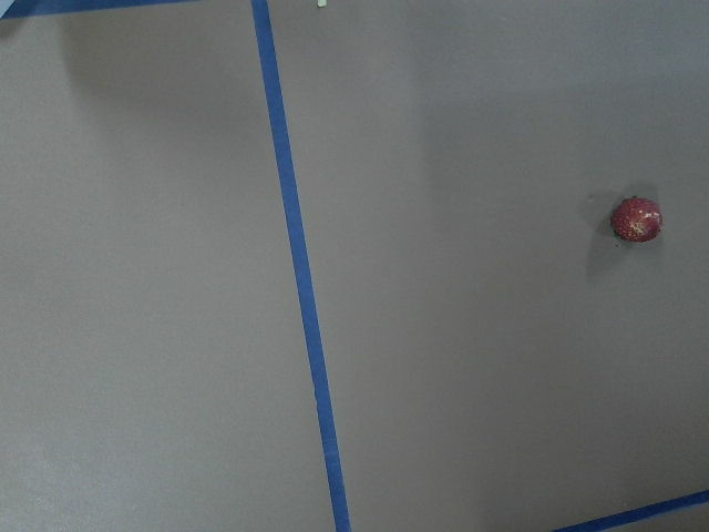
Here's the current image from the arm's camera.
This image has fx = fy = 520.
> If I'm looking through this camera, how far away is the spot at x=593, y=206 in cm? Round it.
About 36 cm
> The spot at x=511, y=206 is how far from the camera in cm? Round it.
About 35 cm
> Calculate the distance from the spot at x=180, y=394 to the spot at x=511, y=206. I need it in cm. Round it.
About 25 cm
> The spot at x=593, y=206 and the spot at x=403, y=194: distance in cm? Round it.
About 14 cm
